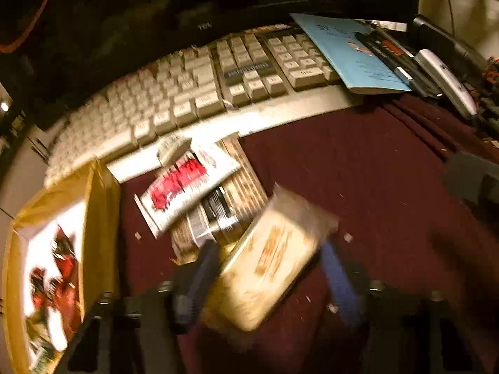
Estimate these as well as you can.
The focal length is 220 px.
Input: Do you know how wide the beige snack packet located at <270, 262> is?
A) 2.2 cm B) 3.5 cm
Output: B
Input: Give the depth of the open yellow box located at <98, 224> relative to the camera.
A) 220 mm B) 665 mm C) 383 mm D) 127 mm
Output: D
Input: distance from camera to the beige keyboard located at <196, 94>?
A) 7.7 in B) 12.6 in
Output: A
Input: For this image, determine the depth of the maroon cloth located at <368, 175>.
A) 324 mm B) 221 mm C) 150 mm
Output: C
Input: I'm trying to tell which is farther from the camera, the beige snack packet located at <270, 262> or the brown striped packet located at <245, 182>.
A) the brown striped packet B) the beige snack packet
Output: A
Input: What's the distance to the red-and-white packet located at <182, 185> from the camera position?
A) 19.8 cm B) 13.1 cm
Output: B
